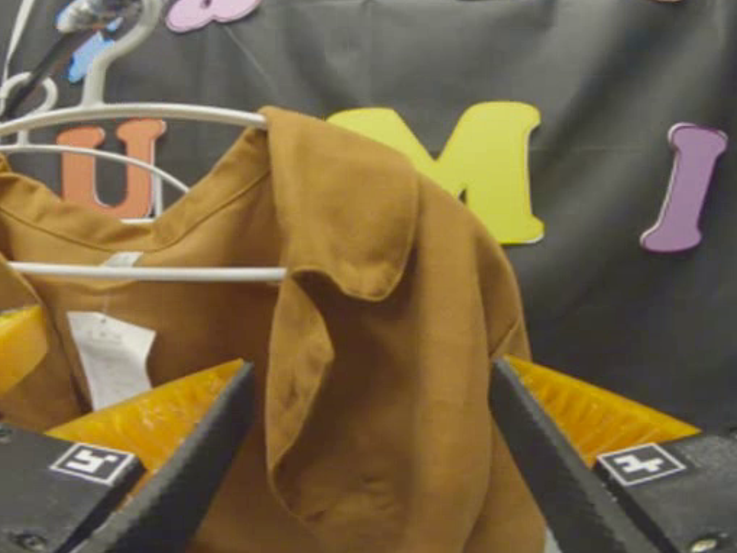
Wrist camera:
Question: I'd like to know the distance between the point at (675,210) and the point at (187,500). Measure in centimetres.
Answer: 81.2 cm

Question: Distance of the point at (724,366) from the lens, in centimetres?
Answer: 66.3 cm

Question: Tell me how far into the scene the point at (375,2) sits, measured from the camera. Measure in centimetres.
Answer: 65.9 cm

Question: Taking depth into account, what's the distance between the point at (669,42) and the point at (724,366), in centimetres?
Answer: 75.3 cm

